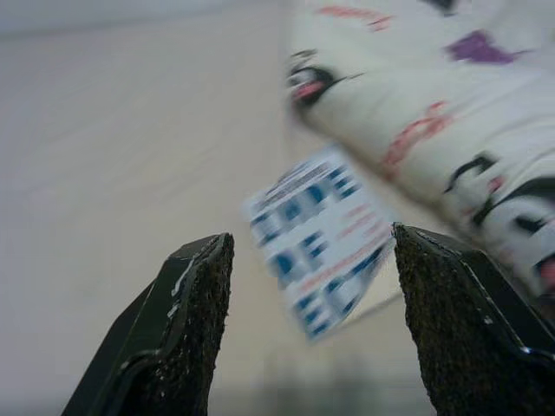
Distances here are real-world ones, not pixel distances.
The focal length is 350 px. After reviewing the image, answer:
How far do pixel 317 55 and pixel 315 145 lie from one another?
171 millimetres

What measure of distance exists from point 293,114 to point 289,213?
7.96 inches

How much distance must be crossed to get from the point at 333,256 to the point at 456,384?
0.967ft

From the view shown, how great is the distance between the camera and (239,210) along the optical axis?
0.446 metres

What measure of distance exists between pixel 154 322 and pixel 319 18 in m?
0.712

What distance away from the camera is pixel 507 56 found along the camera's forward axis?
508 mm

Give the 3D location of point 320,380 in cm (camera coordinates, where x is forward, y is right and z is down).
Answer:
(31.5, 3.8, 15.5)

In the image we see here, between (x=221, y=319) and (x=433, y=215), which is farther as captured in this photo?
(x=433, y=215)

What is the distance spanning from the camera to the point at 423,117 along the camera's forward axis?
0.364m

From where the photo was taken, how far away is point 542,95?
1.070 ft

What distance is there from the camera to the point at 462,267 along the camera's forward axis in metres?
0.072

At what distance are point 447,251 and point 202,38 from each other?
835mm

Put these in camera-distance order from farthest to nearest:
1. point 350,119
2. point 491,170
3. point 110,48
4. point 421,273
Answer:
point 110,48 → point 350,119 → point 491,170 → point 421,273

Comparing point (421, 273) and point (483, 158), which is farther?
point (483, 158)

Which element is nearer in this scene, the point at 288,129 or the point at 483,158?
the point at 483,158

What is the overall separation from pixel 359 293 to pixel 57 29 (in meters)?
1.013

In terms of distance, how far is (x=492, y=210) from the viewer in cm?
30.7

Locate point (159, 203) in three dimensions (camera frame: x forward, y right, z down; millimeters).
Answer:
(479, -163, -7)

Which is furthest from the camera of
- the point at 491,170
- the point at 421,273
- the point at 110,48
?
the point at 110,48

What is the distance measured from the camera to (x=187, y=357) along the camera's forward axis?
68mm

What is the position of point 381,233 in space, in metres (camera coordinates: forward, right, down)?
(0.359, 0.105, 0.026)

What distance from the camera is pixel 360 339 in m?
0.327

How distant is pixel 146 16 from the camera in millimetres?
881
